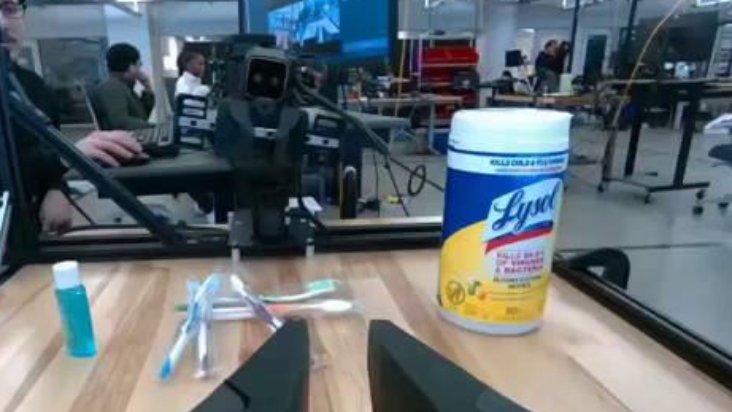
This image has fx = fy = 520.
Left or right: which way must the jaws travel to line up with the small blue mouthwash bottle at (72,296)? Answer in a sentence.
The small blue mouthwash bottle at (72,296) is positioned to the gripper's left.
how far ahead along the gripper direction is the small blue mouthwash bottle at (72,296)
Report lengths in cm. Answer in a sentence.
The axial distance from the jaws to the small blue mouthwash bottle at (72,296) is 33.4 cm.
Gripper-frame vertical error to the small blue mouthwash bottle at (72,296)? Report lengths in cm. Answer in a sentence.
For the arm to point straight at the small blue mouthwash bottle at (72,296), its up/down shift in the tool frame is 14.8 cm down.
